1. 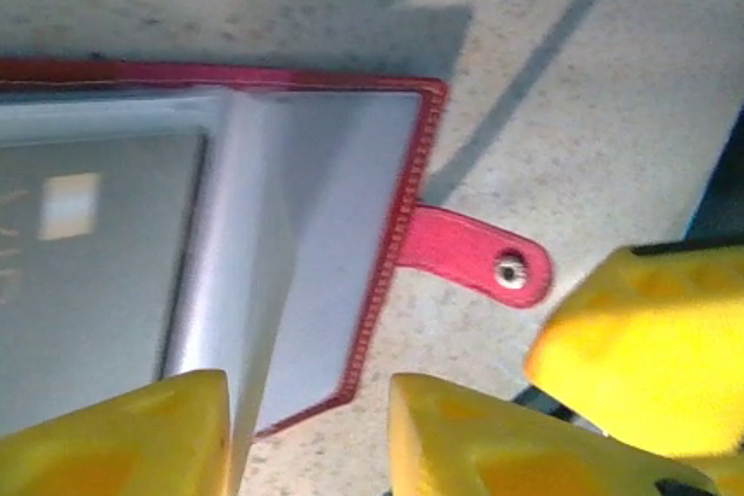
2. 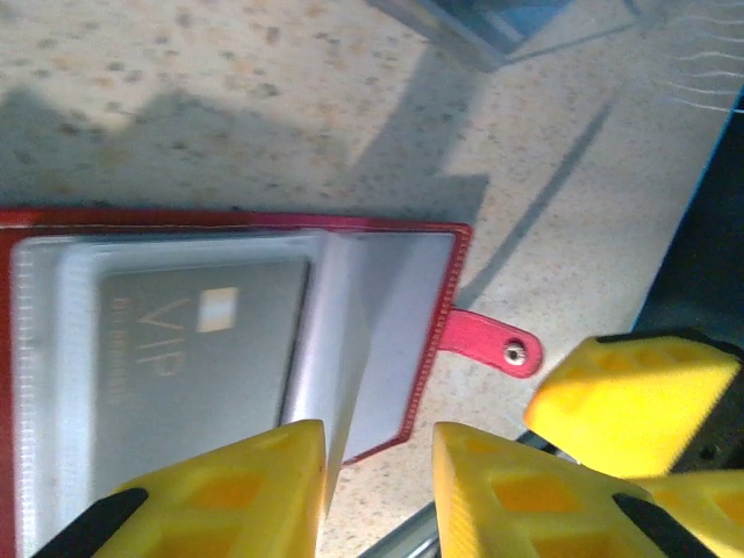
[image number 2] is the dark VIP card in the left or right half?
left

